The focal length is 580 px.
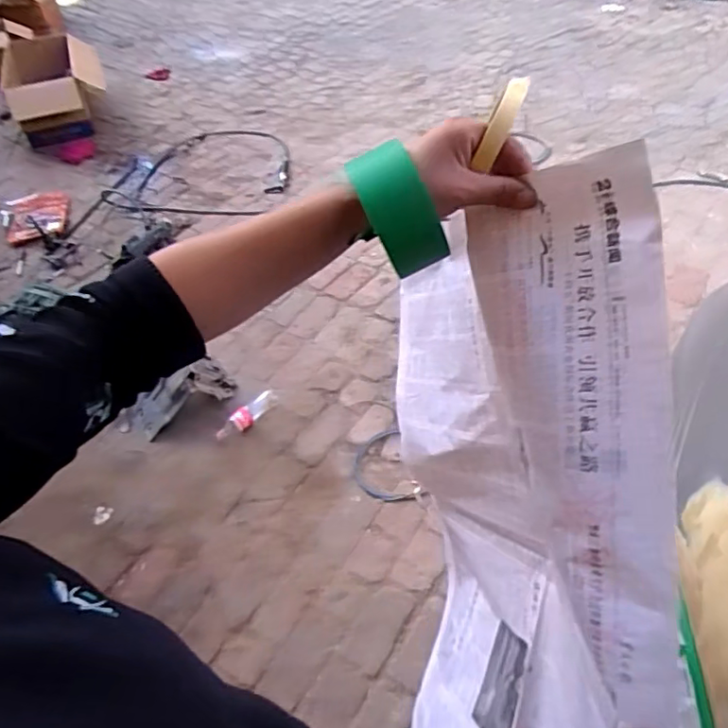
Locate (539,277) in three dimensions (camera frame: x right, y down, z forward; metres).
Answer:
(0.132, -0.065, 0.438)

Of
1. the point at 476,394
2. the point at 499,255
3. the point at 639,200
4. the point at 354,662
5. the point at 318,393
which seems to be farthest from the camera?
the point at 318,393

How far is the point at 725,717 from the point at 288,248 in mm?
585

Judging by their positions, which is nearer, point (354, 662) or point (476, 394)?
point (476, 394)

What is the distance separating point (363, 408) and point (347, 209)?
1495mm

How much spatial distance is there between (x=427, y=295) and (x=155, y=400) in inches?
53.14

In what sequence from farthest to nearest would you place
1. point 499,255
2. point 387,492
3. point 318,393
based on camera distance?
point 318,393, point 387,492, point 499,255

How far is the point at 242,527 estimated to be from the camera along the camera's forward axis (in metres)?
1.631

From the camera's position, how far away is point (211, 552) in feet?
5.161

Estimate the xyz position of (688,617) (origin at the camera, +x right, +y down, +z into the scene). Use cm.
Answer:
(35.8, 28.0, 64.2)

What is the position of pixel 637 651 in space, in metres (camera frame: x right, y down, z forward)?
(0.183, 0.193, 0.390)

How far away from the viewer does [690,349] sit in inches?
36.99

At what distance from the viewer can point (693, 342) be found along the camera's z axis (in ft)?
3.076

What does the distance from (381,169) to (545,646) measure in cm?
51.8

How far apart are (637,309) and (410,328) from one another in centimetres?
44.2

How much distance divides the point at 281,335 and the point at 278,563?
90.4cm

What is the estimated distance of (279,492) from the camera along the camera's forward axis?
1.712 meters

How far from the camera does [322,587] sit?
1.506m

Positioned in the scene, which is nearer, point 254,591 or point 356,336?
point 254,591

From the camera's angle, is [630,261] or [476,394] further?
[476,394]

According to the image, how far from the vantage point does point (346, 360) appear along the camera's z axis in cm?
205.0

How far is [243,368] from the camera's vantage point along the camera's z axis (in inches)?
81.50

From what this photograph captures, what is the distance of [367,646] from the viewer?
139.6 centimetres
